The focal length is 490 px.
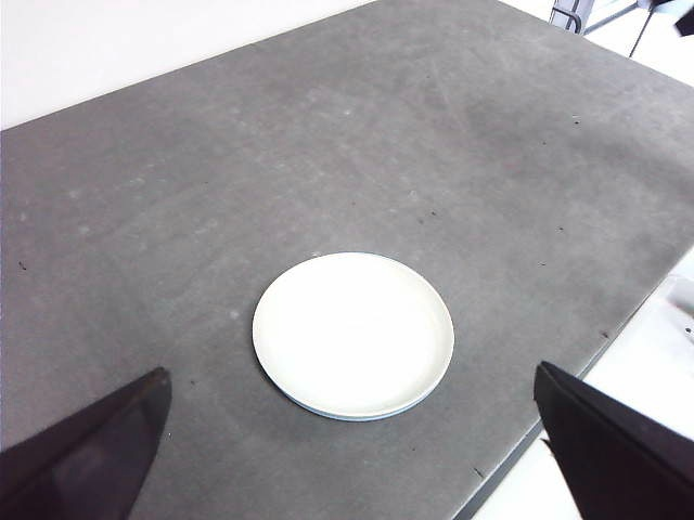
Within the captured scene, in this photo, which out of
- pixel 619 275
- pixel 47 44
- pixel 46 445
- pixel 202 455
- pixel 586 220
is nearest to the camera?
pixel 46 445

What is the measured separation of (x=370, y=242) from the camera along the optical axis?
0.608 meters

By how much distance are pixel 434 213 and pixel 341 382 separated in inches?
10.62

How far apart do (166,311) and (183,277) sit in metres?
0.047

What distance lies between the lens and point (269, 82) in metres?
0.834

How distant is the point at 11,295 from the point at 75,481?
1.810ft

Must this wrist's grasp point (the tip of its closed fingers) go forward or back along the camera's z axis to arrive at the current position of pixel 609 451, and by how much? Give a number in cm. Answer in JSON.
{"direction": "back", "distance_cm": 3.2}

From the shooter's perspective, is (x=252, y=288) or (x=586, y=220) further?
(x=586, y=220)

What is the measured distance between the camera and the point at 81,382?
474 mm

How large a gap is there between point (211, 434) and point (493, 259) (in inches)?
14.56

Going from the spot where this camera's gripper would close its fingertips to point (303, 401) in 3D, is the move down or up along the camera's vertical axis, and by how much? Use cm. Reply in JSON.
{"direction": "down", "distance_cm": 10.3}

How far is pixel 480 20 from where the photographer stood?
1022 mm

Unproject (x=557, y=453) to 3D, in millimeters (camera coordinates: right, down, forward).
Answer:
(45, 43, 110)

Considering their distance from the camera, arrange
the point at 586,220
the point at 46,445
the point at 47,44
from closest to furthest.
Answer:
the point at 46,445 → the point at 586,220 → the point at 47,44

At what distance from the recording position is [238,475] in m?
0.427

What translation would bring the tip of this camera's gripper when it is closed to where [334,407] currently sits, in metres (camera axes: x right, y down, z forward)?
(-0.021, 0.111, 0.346)

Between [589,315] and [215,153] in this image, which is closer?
[589,315]

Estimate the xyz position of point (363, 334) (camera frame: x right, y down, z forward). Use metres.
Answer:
(0.009, 0.078, 0.520)

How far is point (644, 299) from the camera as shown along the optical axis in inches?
22.56

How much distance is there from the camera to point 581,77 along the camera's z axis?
2.922 ft

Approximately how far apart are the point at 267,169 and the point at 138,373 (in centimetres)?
32.7

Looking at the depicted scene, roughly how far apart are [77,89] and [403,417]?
2.274 feet

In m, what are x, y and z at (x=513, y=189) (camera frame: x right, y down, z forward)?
(0.220, -0.100, 0.686)

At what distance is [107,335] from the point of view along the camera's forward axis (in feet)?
1.668

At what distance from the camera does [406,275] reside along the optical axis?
22.08 inches

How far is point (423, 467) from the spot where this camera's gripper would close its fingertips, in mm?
356

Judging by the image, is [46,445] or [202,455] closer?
[46,445]
